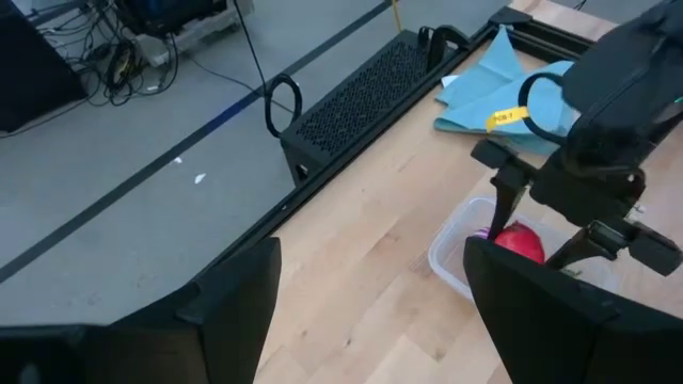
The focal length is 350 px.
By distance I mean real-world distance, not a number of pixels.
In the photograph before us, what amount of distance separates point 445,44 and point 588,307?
67.3 centimetres

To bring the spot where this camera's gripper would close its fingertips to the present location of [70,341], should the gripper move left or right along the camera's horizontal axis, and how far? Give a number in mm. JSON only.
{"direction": "left", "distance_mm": 38}

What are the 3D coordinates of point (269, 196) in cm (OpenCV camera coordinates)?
(-33.5, 0.8, 155.1)

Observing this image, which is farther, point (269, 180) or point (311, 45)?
point (311, 45)

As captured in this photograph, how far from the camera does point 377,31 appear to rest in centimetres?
216.1

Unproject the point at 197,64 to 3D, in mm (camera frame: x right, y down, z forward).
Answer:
(-903, -806, 2119)

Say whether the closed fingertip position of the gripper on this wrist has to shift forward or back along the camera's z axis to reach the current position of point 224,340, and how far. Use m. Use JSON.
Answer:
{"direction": "back", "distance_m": 0.042}

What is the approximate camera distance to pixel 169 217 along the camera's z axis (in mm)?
1540

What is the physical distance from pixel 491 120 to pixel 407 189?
7.38 inches

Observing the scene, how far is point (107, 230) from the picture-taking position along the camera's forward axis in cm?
152.6

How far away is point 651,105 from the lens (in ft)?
0.670

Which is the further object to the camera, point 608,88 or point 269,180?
point 269,180

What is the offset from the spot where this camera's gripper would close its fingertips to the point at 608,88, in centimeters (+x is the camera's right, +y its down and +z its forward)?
(15.9, -8.8, 10.9)

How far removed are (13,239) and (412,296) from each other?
1938 millimetres

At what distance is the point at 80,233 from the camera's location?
5.022ft

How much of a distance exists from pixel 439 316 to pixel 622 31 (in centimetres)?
31.1

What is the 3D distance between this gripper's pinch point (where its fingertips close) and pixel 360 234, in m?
0.352

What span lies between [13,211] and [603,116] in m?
2.241

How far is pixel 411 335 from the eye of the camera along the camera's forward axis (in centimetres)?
38.9

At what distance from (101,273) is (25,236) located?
479 millimetres

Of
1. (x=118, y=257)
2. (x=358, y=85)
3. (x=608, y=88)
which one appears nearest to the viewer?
(x=608, y=88)

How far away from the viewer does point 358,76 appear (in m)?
1.048

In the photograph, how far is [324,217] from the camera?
1.565ft

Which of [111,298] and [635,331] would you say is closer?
[635,331]

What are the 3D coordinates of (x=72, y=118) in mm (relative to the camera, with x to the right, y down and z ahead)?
(-1551, -434, 1945)

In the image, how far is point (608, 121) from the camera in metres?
0.220

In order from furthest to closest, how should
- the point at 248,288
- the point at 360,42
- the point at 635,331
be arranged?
the point at 360,42
the point at 248,288
the point at 635,331
